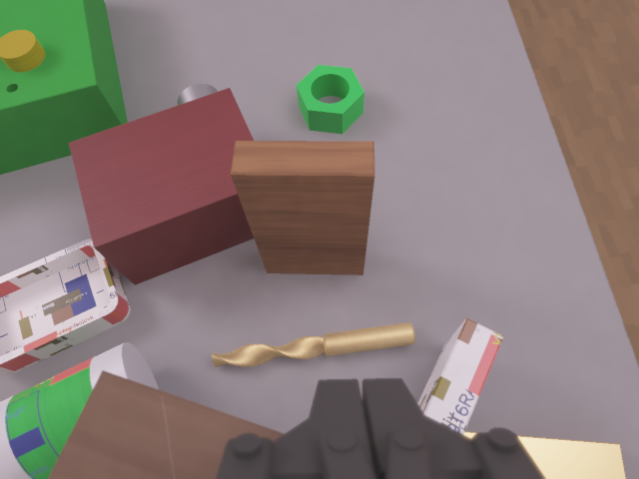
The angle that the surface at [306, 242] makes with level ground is 90 degrees.
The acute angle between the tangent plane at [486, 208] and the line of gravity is 90 degrees.
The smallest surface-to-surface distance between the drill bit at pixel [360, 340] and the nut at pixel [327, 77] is 13.2 cm.
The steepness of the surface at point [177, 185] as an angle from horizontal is 0 degrees.
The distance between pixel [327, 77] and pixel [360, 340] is 17.4 cm.
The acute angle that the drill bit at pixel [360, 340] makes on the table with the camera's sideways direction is 7 degrees.
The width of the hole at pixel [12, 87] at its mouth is 0.7 cm.
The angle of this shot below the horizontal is 64 degrees.
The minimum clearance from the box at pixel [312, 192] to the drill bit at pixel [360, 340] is 3.2 cm.
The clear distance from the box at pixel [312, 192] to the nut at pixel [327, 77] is 8.3 cm.
